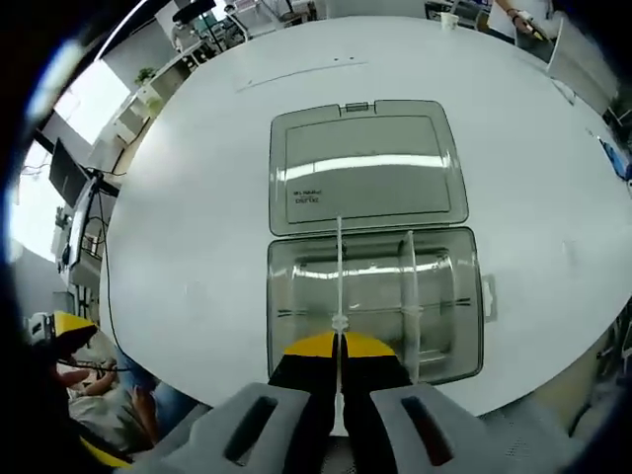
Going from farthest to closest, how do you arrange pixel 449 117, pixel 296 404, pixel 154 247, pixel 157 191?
1. pixel 157 191
2. pixel 154 247
3. pixel 449 117
4. pixel 296 404

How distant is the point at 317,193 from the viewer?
0.560 feet

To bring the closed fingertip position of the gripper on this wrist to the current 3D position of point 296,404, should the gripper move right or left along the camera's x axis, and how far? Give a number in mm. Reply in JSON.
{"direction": "left", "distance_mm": 23}

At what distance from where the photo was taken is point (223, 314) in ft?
0.653

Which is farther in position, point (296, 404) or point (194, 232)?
point (194, 232)

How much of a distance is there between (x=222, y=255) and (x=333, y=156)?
16.6 centimetres

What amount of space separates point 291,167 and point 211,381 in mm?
257

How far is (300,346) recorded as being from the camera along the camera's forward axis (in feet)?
0.303

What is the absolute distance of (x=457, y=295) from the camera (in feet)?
0.531

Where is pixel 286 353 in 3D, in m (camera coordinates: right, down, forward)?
(-0.021, 0.052, 0.085)

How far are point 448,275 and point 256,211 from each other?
215mm

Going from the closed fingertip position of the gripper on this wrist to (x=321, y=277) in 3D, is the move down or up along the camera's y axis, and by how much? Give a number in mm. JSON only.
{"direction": "up", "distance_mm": 21}

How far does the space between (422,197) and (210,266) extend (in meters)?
0.237

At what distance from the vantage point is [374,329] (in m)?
0.169

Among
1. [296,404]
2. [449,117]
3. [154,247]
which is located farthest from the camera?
[154,247]

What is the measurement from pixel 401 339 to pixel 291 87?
422 mm

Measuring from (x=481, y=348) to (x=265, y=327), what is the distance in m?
0.192

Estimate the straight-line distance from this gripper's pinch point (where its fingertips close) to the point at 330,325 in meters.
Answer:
0.055

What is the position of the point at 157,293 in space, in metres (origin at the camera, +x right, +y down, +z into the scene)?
(-0.265, 0.079, 0.226)

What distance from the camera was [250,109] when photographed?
1.001ft

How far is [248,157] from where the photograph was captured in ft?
0.855

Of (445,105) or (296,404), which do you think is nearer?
(296,404)

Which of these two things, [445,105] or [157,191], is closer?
[445,105]

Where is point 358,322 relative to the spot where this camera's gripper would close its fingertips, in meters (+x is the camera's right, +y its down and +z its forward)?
(0.012, 0.016, 0.046)

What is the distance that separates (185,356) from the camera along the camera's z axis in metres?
0.190

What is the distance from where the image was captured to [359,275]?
0.186 metres

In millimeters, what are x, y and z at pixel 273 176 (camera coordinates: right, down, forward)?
(-53, -58, 174)
